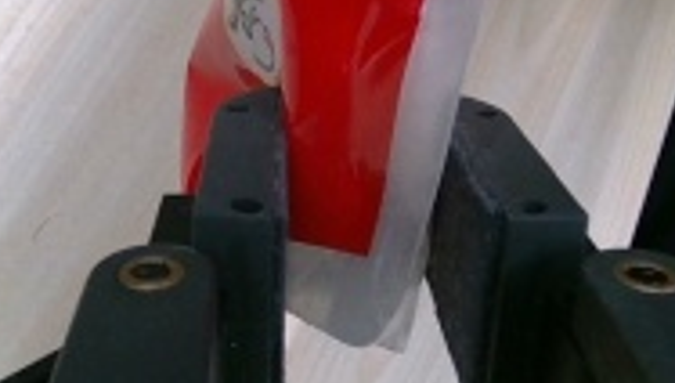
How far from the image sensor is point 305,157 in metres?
0.103

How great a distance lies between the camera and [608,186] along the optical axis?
297 millimetres

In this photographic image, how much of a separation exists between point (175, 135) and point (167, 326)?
7.88 inches

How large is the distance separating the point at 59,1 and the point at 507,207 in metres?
0.228

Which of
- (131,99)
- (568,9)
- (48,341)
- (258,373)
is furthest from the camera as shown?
(568,9)

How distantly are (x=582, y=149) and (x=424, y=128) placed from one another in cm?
22.0

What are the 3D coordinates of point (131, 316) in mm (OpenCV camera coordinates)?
(-19, 11, 70)

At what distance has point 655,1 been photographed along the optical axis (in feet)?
1.092

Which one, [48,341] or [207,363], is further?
[48,341]

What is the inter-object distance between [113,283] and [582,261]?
0.047 metres

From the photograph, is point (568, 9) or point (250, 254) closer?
point (250, 254)

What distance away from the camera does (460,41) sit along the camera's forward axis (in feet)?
0.303

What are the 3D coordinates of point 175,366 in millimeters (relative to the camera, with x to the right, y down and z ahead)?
(-13, 14, 65)

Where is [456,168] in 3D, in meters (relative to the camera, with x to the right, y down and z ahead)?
(0.014, -0.003, 0.097)

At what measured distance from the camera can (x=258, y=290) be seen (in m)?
0.086

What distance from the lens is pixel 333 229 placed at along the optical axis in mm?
103

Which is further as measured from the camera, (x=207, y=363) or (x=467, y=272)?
(x=467, y=272)

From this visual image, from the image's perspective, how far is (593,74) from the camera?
31.3cm

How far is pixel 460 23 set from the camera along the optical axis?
9.2 centimetres

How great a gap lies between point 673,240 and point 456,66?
0.332 m

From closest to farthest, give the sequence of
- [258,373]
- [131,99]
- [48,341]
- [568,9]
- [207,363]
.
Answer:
[207,363] → [258,373] → [48,341] → [131,99] → [568,9]

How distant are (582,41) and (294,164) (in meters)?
0.242

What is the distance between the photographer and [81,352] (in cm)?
6.5
